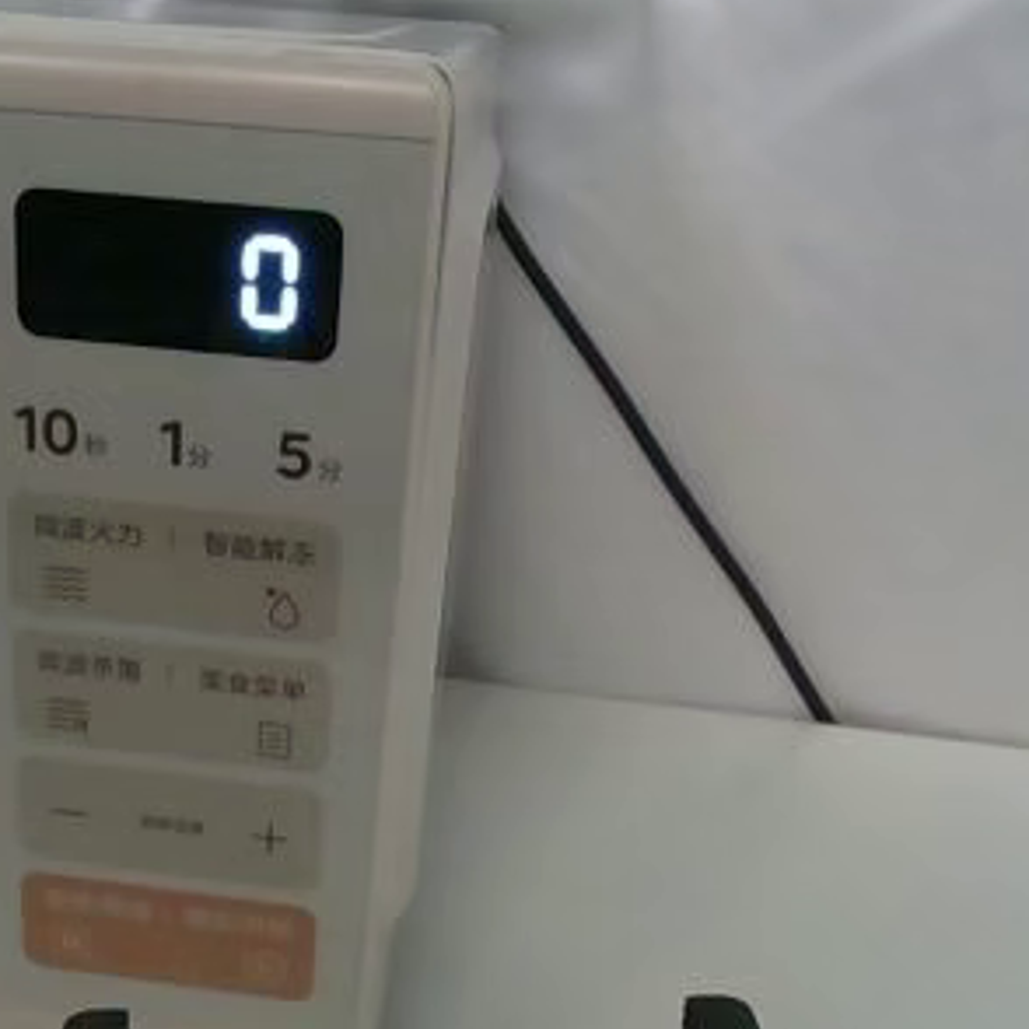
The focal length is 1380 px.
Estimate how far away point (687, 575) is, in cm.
56.0
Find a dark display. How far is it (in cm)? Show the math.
Position in the image: (180, 278)
Endpoints: (14, 261), (338, 288)
Apparent size = sqrt((338 - 14)^2 + (288 - 261)^2) = 325 px
Physical size: about 5.4 cm
Distance = focal length * physical size / apparent size = 1380 * 5.4 / 325 = 22.9 cm
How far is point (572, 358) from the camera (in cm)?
52.8
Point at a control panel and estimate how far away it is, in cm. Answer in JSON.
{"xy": [187, 617], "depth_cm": 24.9}
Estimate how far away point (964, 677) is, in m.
0.555
